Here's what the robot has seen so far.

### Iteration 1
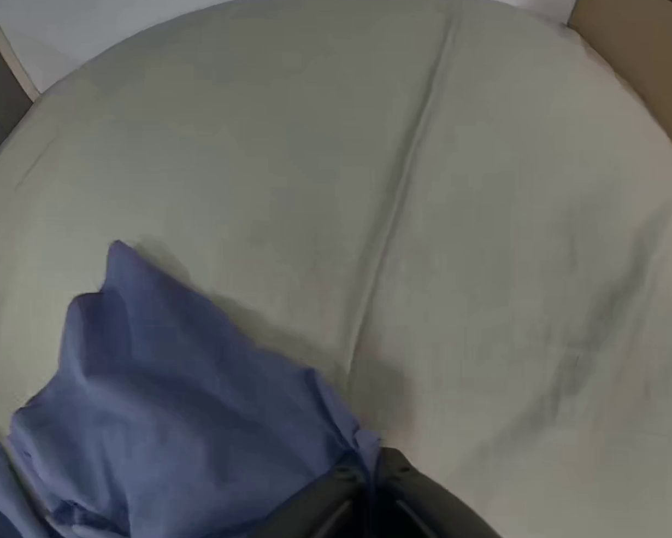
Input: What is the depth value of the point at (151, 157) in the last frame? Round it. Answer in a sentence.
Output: That's 21cm.

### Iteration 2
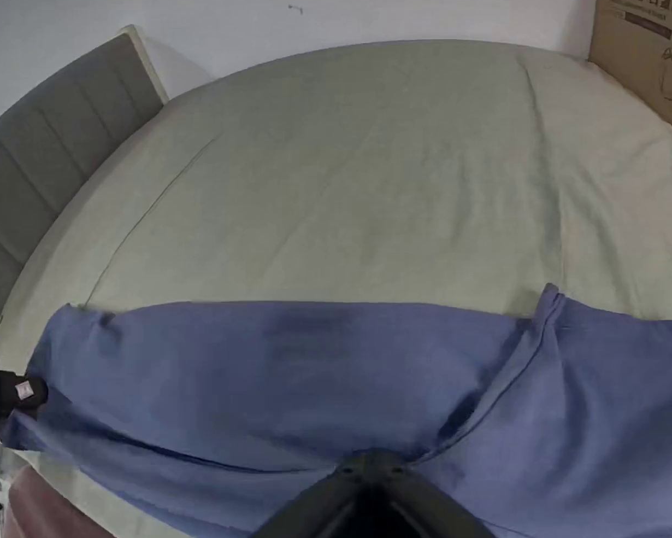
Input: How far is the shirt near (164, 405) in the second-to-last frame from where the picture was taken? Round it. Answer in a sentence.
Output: Its depth is about 12cm.
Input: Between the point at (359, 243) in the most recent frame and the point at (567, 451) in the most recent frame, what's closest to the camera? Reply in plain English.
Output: The point at (567, 451) in the most recent frame, I think.
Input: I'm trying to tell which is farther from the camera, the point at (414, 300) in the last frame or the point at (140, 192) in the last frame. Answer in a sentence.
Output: The point at (140, 192) in the last frame is the farther one.
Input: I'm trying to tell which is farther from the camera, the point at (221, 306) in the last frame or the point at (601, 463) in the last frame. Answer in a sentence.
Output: The point at (221, 306) in the last frame sits farther back.
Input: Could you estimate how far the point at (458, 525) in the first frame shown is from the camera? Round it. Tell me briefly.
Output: 5cm or so.
